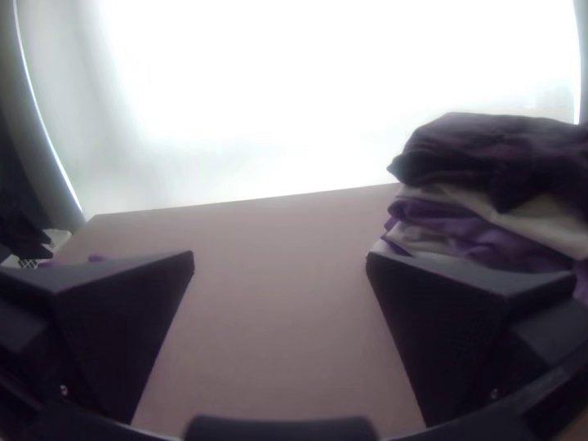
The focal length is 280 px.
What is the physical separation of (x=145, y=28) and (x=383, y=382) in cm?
87.1

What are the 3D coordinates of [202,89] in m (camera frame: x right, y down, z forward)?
(-0.227, -0.323, 0.618)

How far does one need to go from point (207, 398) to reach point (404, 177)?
1.045 ft

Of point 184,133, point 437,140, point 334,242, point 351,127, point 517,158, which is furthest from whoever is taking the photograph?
point 184,133

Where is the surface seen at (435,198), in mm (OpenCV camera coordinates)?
(137, -18, 246)

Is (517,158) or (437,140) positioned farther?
(437,140)

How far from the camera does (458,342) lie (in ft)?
0.18

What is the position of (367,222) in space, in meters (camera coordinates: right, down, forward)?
(0.119, 0.005, 0.444)

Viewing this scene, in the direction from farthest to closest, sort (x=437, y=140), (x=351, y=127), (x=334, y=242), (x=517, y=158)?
(x=351, y=127) > (x=334, y=242) > (x=437, y=140) > (x=517, y=158)

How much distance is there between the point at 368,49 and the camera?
1.623ft

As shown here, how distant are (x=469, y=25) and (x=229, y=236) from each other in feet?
2.20

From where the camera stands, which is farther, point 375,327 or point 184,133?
point 184,133

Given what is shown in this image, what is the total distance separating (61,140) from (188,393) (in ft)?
3.77

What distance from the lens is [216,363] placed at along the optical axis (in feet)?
0.95

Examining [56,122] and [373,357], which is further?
[56,122]

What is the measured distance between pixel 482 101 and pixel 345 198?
1.300 ft

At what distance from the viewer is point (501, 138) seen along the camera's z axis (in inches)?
7.90

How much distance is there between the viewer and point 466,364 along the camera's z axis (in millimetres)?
51

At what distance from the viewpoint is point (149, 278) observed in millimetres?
74

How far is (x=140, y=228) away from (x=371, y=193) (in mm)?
550

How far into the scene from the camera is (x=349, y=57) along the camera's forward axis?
514 mm

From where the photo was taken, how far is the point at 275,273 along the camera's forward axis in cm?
40.1

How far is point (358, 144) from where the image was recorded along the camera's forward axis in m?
0.62
